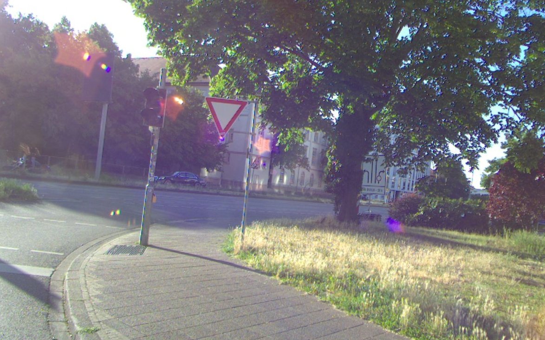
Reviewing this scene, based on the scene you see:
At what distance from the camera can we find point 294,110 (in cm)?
1055

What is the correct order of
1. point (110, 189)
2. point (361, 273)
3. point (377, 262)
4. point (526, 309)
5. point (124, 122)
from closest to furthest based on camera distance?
point (526, 309) → point (361, 273) → point (377, 262) → point (110, 189) → point (124, 122)

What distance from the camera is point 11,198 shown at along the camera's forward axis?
1543cm

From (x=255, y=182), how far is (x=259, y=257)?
2215 inches

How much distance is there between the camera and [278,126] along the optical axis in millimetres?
10720

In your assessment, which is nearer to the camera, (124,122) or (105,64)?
(105,64)

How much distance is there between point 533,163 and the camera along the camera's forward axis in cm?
1298

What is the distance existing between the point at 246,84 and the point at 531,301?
7.22m

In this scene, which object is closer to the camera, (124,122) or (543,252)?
(543,252)

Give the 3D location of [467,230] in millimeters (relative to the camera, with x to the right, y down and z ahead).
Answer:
(8777, 2603, 19954)

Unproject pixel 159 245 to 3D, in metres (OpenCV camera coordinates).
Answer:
(-2.30, 1.51, 9.55)

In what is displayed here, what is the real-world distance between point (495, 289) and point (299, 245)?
166 inches

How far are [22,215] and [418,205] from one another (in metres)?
16.3

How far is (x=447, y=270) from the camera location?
325 inches

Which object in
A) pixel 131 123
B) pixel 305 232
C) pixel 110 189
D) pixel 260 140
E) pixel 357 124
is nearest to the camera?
pixel 305 232

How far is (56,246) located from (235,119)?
397 centimetres

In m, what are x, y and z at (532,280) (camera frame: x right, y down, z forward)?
(4.69, 1.92, 7.88)

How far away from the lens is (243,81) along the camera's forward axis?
10738mm

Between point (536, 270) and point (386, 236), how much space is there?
15.9 ft

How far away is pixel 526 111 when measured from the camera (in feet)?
36.3

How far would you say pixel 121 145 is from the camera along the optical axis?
44104mm

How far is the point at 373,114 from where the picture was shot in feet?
54.2

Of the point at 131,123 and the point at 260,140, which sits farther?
the point at 260,140
